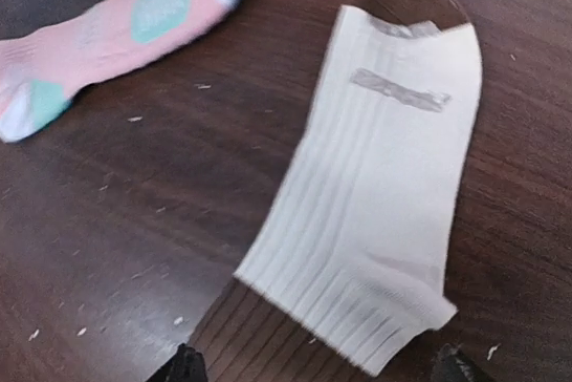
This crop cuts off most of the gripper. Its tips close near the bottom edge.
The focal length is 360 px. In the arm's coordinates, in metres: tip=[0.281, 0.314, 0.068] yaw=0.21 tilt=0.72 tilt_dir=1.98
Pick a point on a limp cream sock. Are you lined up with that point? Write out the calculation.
Limp cream sock: at (347, 255)
Where the gripper would land, going straight down: (339, 338)
Gap right in the image ≈ 0.005 m
Gap up in the image ≈ 0.036 m
Image right, in the arm's axes = (cos(yaw), sin(yaw)) = (cos(0.21), sin(0.21)) = (0.978, 0.208)
Image up, in the arm's axes = (-sin(yaw), cos(yaw)) = (-0.208, 0.978)
Move = gap right × image right + gap up × image up = 0.005 × (0.978, 0.208) + 0.036 × (-0.208, 0.978) = (-0.003, 0.036) m
Target = tip + move = (0.281, 0.314) + (-0.003, 0.036) = (0.278, 0.350) m
Distance to move = √((-0.003)² + 0.036²) = 0.036 m
Lined up (within 0.02 m)? 0.036 ≥ 0.02, so no
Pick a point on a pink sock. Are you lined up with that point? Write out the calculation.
Pink sock: at (28, 77)
Where the gripper would land, going straight down: (339, 338)
Gap right in the image ≈ -0.229 m
Gap up in the image ≈ 0.163 m
Image right, in the arm's axes = (cos(yaw), sin(yaw)) = (cos(0.21), sin(0.21)) = (0.978, 0.208)
Image up, in the arm's axes = (-sin(yaw), cos(yaw)) = (-0.208, 0.978)
Move = gap right × image right + gap up × image up = -0.229 × (0.978, 0.208) + 0.163 × (-0.208, 0.978) = (-0.258, 0.112) m
Target = tip + move = (0.281, 0.314) + (-0.258, 0.112) = (0.023, 0.426) m
Distance to move = √((-0.258)² + 0.112²) = 0.281 m
Lined up (within 0.02 m)? 0.281 ≥ 0.02, so no
